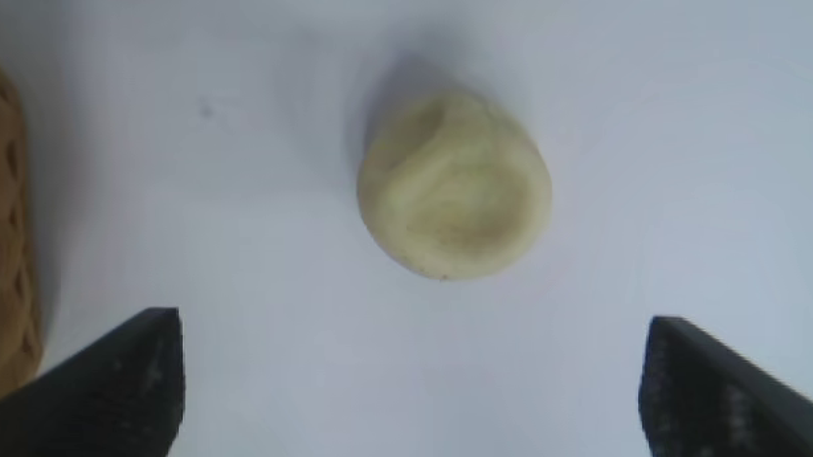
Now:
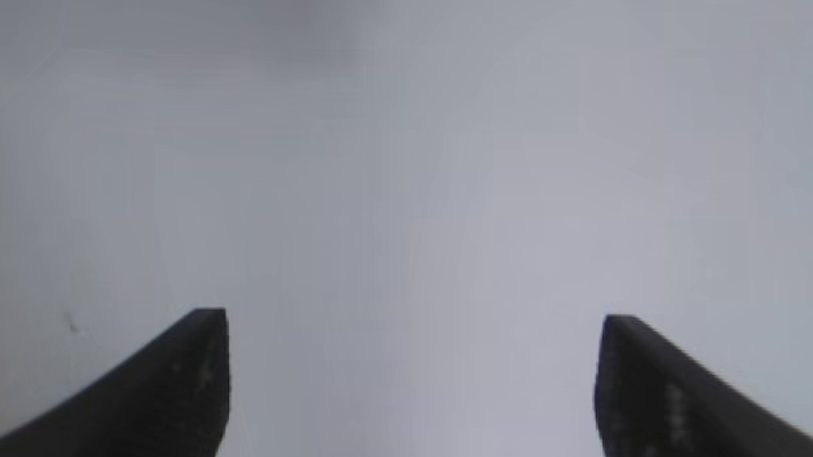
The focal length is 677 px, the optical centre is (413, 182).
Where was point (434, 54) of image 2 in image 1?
out of view
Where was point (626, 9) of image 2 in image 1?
out of view
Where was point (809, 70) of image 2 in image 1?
out of view
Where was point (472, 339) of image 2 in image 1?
[612, 246]
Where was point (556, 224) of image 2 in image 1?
[734, 68]
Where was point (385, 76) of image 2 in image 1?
out of view
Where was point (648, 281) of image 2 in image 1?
out of view
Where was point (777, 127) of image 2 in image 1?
out of view
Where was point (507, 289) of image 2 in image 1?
[663, 169]
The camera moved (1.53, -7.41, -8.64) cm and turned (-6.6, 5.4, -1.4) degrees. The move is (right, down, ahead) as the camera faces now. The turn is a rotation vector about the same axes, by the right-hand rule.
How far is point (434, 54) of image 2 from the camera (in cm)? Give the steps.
In image 1: out of view, so can't triangulate
Estimated depth ≈ 27.8 cm
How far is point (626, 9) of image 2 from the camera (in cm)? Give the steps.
In image 1: out of view, so can't triangulate
Estimated depth ≈ 27.6 cm
